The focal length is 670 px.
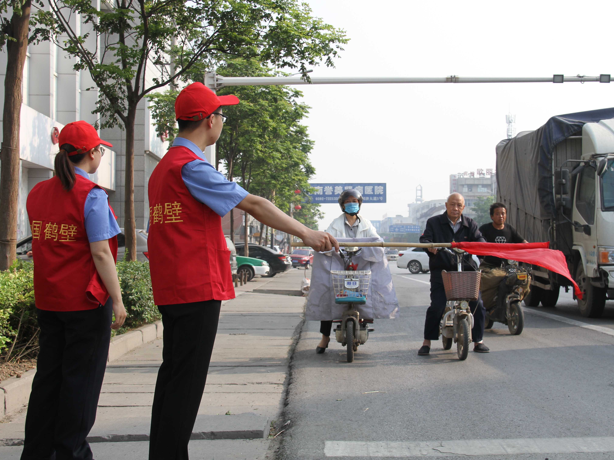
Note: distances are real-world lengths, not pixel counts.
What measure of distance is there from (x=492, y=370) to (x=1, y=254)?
5158 millimetres

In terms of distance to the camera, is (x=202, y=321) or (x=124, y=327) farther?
(x=124, y=327)

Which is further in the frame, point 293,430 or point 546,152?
point 546,152

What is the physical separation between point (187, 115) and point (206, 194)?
452mm

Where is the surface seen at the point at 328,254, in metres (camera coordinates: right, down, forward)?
(0.23, 0.26, 7.20)

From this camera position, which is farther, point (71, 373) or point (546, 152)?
point (546, 152)

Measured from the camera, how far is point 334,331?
720 centimetres

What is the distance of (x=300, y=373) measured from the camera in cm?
660

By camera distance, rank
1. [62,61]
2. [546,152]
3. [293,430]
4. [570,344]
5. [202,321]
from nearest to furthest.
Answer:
[202,321]
[293,430]
[570,344]
[546,152]
[62,61]

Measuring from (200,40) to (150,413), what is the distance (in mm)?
9095

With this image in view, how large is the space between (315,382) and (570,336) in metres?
4.35

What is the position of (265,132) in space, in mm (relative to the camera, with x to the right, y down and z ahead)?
(-1569, -3670, 25214)

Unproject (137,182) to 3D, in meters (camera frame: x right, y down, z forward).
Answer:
(-7.32, -2.04, 29.23)

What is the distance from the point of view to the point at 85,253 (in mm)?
3601

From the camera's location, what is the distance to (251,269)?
25961mm

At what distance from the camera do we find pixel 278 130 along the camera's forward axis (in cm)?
2562

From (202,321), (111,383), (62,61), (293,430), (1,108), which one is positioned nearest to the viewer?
(202,321)

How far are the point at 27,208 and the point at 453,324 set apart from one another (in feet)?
16.2

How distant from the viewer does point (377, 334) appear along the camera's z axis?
9625mm

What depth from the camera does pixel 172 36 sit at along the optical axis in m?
11.8

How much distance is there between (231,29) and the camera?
12.1 m

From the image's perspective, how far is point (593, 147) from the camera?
10.5 metres

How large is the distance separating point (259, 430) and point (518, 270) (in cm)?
572
